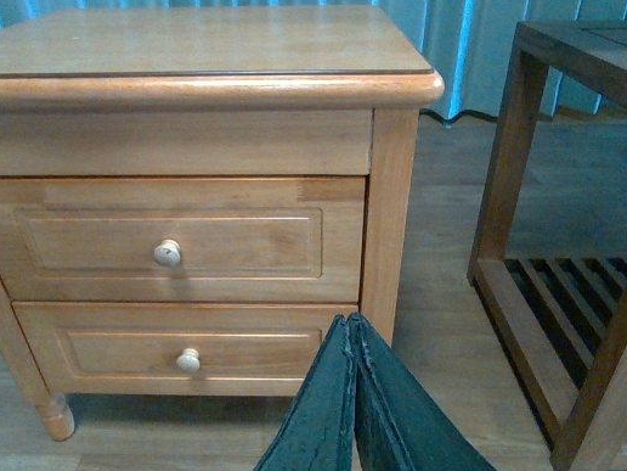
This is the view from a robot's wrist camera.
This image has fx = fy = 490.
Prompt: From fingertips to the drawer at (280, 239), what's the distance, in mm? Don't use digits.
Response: Three hundred sixty-one millimetres.

